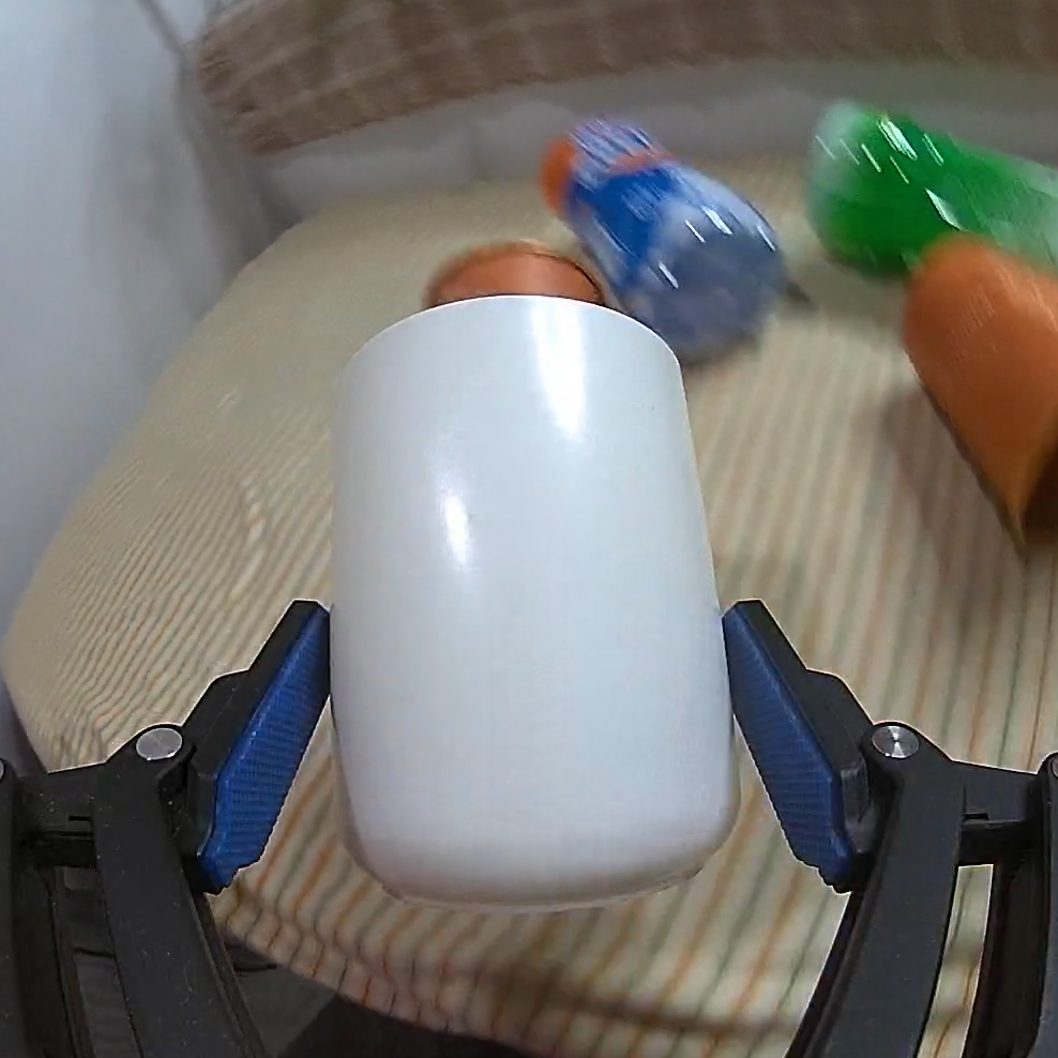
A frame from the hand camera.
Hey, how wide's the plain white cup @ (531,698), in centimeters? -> Maybe 6 cm.
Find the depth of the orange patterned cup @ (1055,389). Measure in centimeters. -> The orange patterned cup @ (1055,389) sits about 12 cm away.
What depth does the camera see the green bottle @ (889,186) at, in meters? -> The camera is 0.21 m from the green bottle @ (889,186).
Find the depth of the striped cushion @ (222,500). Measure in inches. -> 12 in or so.
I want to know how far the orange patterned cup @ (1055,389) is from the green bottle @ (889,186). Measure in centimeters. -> Roughly 12 cm in a straight line.
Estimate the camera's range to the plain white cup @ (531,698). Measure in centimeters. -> 8 cm.
